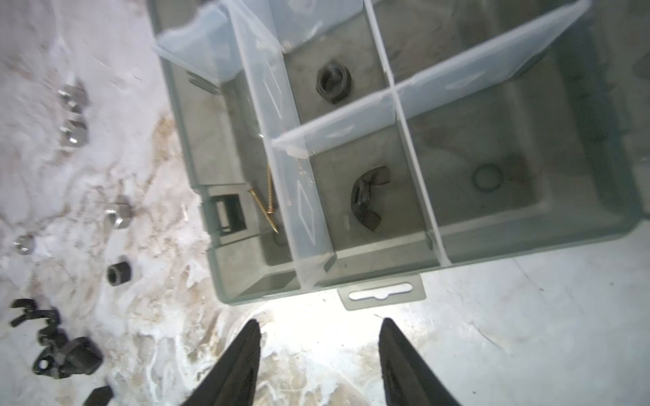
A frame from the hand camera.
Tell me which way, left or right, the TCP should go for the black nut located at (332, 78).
right
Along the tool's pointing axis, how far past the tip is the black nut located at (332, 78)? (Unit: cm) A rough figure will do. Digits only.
12
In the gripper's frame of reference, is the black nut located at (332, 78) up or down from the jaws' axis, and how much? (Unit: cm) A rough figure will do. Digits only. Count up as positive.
9
